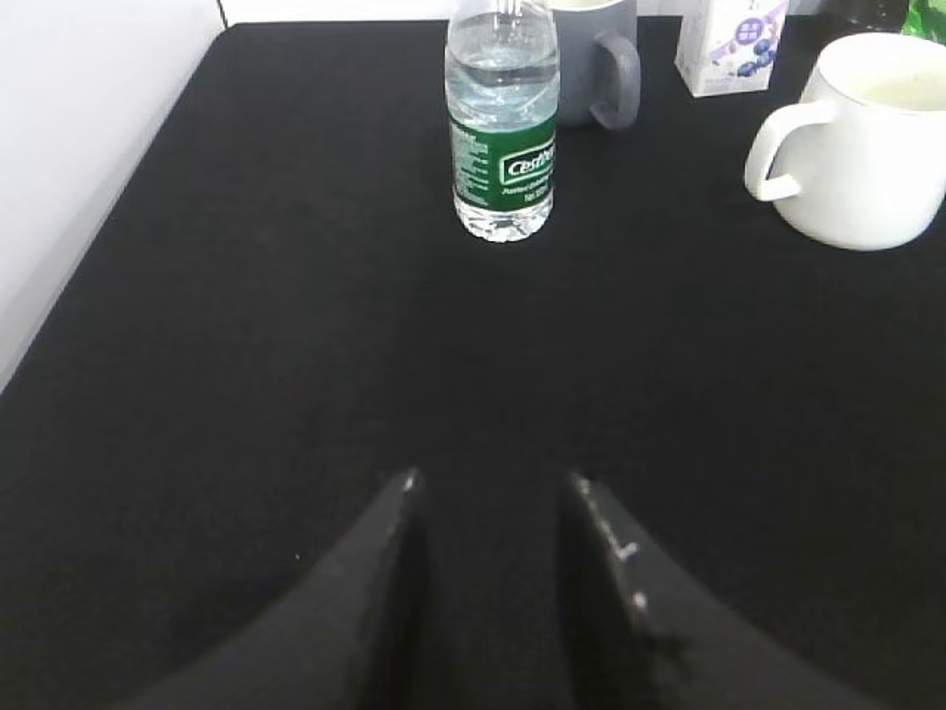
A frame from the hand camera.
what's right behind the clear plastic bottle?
a gray mug
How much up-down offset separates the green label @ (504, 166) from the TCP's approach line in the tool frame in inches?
0.8 inches up.
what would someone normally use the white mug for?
it's normally used for holding and drinking beverages.
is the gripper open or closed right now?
it's open
